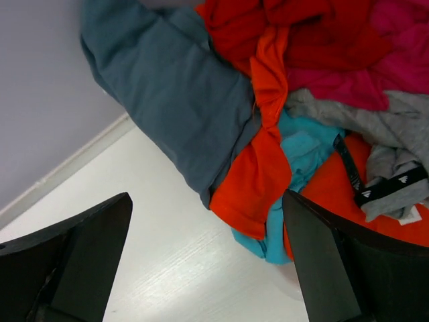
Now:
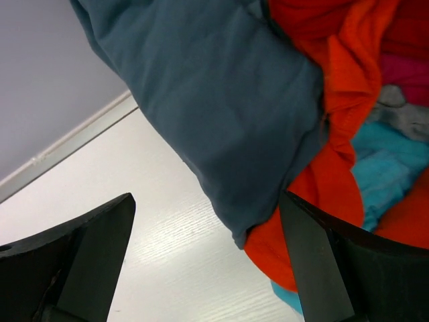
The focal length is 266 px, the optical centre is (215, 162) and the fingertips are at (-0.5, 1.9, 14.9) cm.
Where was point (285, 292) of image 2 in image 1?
[243, 237]
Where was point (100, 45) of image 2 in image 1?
[101, 75]
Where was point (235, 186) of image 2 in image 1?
[198, 159]
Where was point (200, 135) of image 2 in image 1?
[172, 128]
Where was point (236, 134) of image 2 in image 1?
[197, 125]
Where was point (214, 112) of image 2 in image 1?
[181, 111]
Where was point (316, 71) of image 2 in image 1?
[247, 81]
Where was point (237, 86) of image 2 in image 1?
[196, 94]
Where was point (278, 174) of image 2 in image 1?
[228, 149]
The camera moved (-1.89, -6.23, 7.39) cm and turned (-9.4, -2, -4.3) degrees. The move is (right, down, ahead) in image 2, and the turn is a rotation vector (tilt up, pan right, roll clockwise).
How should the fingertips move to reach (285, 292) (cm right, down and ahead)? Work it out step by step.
In image 1: (243, 237)
Lens distortion: small
With the camera's turn undone = (243, 237) rotated by (9.4, 2, 4.3) degrees = (247, 194)
Parallax in y = 194 - 292 = -98 px
Pixels from centre = 194 - 162 = 32 px
Depth = (focal length * move down - pixels from centre * move ahead) / parallax = (266 * (-6.23) - 32 * 7.39) / (-98) = (-1657.18 - 236.48) / (-98) = -1893.66 / (-98) = 19.3 cm
Right of the camera ~ 5.2 cm
Down from the camera ~ 9.6 cm
From the fingertips = (right, down, depth) - fingertips = (5.2, 9.6, 19.3) - (-0.5, 1.9, 14.9) = (5.7, 7.7, 4.4) cm
Between the fingers? no
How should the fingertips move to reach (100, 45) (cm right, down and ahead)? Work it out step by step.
In image 1: (101, 75)
Lens distortion: small
With the camera's turn undone = (101, 75) rotated by (9.4, 2, 4.3) degrees = (113, 16)
Parallax in y = 16 - 45 = -29 px
Pixels from centre = 16 - 162 = -146 px
Depth = (focal length * move down - pixels from centre * move ahead) / parallax = (266 * (-6.23) - (-146) * 7.39) / (-29) = (-1657.18 - (-1078.94)) / (-29) = -578.24 / (-29) = 19.9 cm
Right of the camera ~ -8.8 cm
Down from the camera ~ -8.9 cm
From the fingertips = (right, down, depth) - fingertips = (-8.8, -8.9, 19.9) - (-0.5, 1.9, 14.9) = (-8.3, -10.8, 5.0) cm
Between the fingers? no
